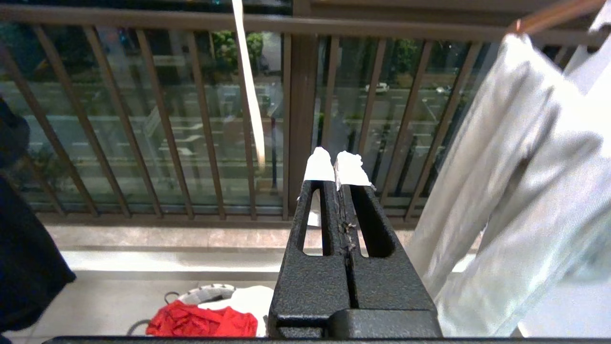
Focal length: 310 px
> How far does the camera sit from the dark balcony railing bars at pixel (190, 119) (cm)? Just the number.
98.9
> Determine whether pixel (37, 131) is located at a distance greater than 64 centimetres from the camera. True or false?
True
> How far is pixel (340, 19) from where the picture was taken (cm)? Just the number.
76.0
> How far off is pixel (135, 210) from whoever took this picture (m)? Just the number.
1.275
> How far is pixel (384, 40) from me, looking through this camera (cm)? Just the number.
81.1
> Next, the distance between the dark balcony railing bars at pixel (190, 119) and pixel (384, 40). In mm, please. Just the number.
622
